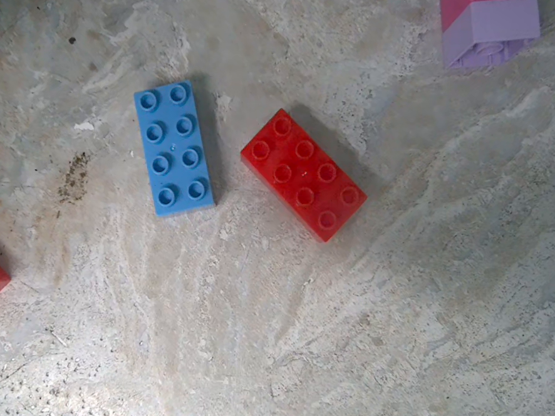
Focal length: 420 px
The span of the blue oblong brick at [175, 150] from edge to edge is 0.032 m.
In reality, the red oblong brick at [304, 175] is 0.032 m wide.
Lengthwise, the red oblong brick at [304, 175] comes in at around 0.063 m.
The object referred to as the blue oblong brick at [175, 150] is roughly 0.064 m long.
